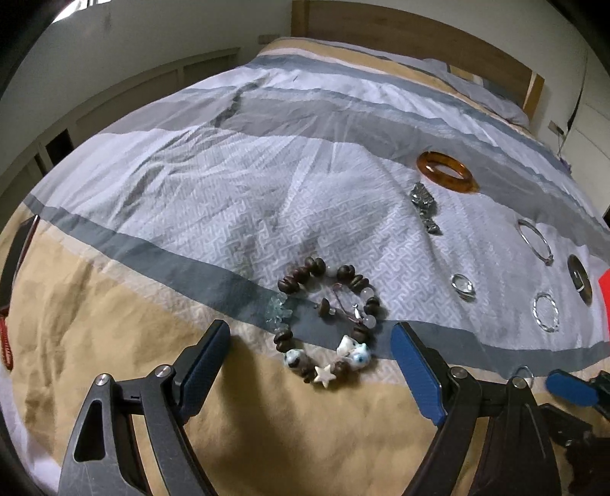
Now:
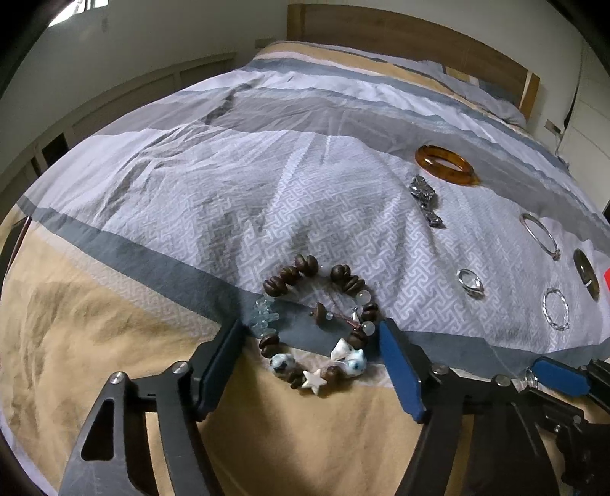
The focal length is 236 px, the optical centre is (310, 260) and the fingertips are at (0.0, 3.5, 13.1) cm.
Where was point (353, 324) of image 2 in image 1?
[355, 320]
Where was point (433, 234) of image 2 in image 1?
[431, 240]
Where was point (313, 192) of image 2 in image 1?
[321, 201]
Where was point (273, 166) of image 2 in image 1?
[283, 172]
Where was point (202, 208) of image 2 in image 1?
[220, 215]
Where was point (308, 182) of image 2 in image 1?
[317, 190]
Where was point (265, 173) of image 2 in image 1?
[276, 179]
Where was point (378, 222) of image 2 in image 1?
[380, 228]
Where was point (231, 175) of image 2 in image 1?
[244, 180]
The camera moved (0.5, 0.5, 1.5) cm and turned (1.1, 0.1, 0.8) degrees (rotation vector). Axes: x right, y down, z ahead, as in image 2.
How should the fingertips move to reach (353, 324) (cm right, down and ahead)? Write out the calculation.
In image 1: (355, 320)
Lens distortion: small
With the camera's turn undone = (355, 320) rotated by (-1.1, -0.1, -0.8) degrees = (356, 324)
Parallax in x = 356 − 353 = 3 px, too small to triangulate
Depth by eye ≈ 10.3 cm
Right of the camera ≈ 2.0 cm
Down from the camera ≈ 2.9 cm
Offset = (right, down, depth) − fingertips = (2.0, 2.9, 10.3) − (0.0, 3.5, 13.1) = (2.0, -0.6, -2.8) cm
Between the fingers? maybe
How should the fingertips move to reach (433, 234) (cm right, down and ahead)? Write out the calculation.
In image 1: (431, 240)
Lens distortion: too large to triangulate
Depth by eye ≈ 14.6 cm
Right of the camera ≈ 8.5 cm
Down from the camera ≈ -1.8 cm
Offset = (right, down, depth) − fingertips = (8.5, -1.8, 14.6) − (0.0, 3.5, 13.1) = (8.5, -5.3, 1.5) cm
Between the fingers? no
